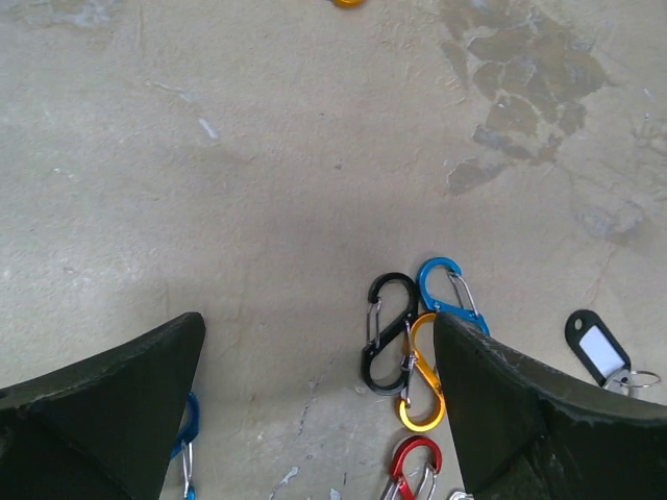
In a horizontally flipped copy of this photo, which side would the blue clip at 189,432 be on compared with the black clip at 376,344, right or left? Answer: right
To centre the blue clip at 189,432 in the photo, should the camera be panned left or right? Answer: left
